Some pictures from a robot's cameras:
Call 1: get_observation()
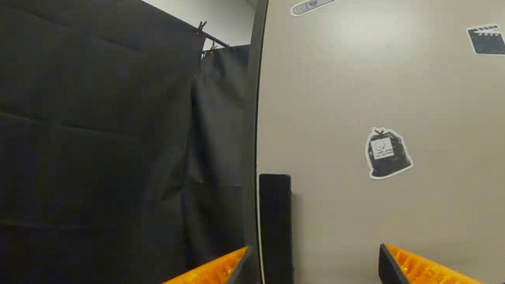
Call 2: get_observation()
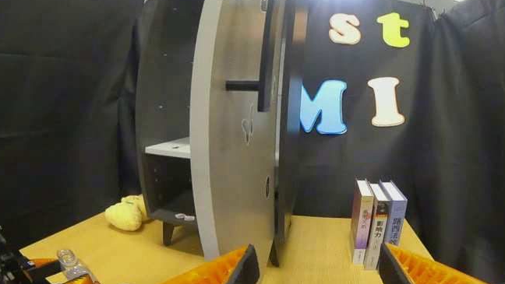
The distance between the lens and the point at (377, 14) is 0.418 m.
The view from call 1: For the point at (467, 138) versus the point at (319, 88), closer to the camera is the point at (467, 138).
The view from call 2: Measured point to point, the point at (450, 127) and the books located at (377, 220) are 0.282 m apart.
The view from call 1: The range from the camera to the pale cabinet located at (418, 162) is 0.198 m.
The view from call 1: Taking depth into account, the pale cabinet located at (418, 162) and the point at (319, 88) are 0.139 m apart.
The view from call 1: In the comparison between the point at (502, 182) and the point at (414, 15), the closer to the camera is the point at (502, 182).
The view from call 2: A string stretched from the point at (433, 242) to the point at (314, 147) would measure 0.319 m.
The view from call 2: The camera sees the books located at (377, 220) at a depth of 0.202 m.
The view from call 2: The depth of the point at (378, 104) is 0.424 m.
